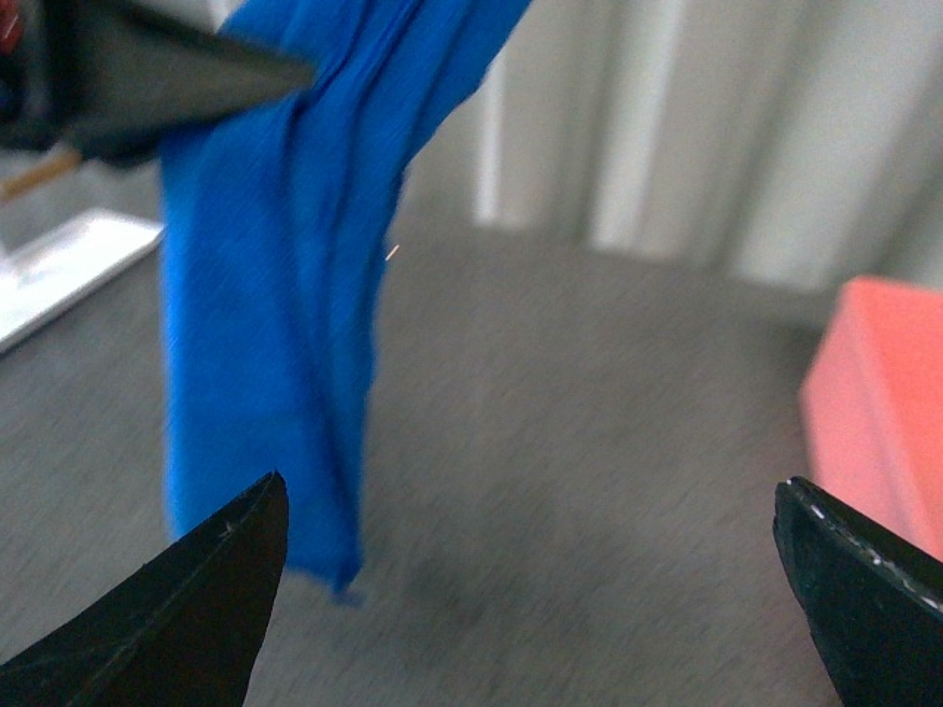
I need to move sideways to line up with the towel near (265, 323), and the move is 6.8 centimeters to the left.
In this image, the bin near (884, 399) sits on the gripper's right.
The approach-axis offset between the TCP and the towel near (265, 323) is 7.8 centimeters.
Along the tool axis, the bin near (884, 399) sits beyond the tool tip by 19.7 centimeters.
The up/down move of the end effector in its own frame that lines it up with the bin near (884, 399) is 11.3 centimeters down.
